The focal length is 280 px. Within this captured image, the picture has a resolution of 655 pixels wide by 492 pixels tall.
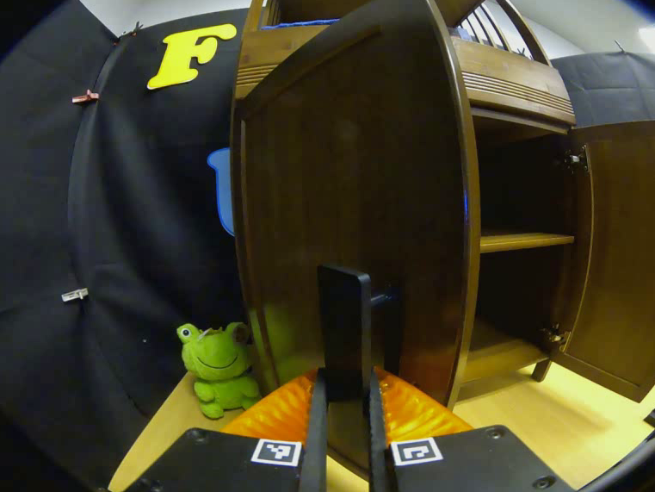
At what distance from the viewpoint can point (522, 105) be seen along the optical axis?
0.922 ft

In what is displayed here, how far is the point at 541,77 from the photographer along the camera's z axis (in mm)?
273

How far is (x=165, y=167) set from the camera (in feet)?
2.17

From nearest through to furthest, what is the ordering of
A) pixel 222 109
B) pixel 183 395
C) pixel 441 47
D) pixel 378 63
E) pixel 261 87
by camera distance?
pixel 441 47 < pixel 378 63 < pixel 261 87 < pixel 183 395 < pixel 222 109

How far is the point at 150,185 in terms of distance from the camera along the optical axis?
2.173ft

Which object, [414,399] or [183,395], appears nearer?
[414,399]

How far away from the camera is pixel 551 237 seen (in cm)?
33.2

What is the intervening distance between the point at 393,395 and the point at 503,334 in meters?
0.60

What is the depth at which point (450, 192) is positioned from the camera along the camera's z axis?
4.02 inches

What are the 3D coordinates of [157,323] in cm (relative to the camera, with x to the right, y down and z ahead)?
(-56.4, 28.8, 74.9)

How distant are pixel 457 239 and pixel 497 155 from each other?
0.62 meters

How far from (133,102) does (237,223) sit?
744 millimetres

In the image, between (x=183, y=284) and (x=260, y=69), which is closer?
(x=260, y=69)

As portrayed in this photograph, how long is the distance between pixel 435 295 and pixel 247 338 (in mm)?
458

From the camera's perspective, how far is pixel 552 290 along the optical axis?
1.307 ft

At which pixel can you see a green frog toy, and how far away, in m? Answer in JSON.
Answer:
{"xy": [216, 359], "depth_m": 0.433}

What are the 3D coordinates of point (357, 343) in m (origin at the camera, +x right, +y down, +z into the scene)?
(0.012, 0.045, 0.105)

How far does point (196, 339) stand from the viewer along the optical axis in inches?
17.52
